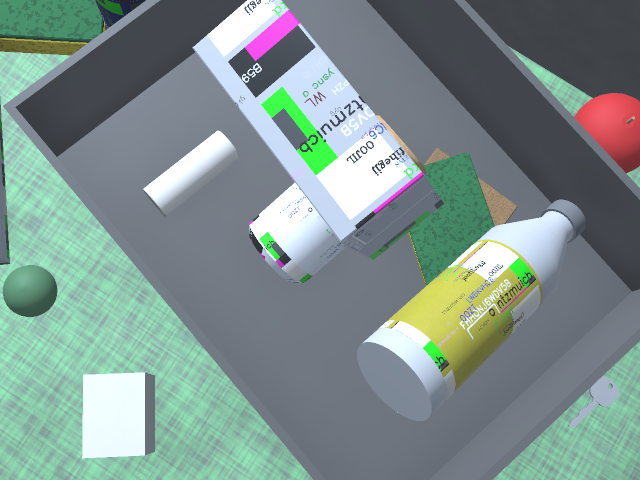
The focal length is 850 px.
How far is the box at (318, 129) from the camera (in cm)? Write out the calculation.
Actual size ≈ 18.1 cm
Endpoints: (229, 17), (403, 235)
Size in pixels = √((403 − 229)² + (235 − 17)²) = 279 px
Depth = focal length × actual size ÷ size in pixels = 850 × 18.1 ÷ 279 = 55.1 cm
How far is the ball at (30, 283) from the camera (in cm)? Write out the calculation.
Actual size ≈ 3.8 cm
Endpoints: (30, 265), (30, 316)
Size in pixels = 316 − 265 = 51 px
Depth = focal length × actual size ÷ size in pixels = 850 × 3.8 ÷ 51 = 63.3 cm
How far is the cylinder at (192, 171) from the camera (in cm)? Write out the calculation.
Actual size ≈ 7.8 cm
Endpoints: (153, 203), (230, 142)
Size in pixels = √((230 − 153)² + (203 − 142)²) = 98 px
Depth = focal length × actual size ÷ size in pixels = 850 × 7.8 ÷ 98 = 67.7 cm
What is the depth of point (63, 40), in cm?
68.4
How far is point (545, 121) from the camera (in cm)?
62.7
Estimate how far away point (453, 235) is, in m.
0.641
